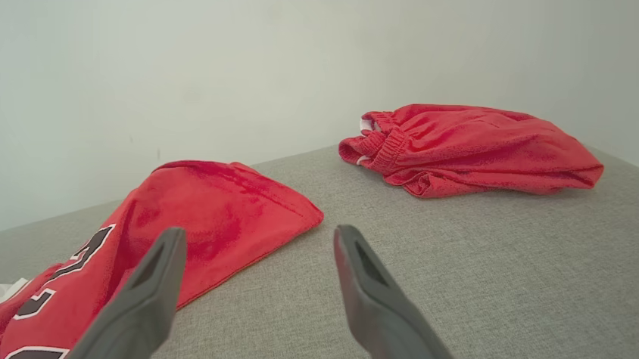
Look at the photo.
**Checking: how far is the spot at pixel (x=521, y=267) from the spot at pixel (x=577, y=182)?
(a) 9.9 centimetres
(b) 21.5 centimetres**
(a)

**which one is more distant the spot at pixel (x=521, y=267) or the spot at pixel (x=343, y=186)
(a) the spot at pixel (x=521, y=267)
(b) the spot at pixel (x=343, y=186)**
(b)

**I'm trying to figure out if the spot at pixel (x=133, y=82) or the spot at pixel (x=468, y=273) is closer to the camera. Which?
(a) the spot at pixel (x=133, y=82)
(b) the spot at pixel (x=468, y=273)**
(b)

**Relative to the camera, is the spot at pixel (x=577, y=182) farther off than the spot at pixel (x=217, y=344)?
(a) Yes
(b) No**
(a)

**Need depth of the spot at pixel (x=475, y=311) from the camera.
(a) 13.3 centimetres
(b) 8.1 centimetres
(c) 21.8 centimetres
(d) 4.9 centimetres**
(c)

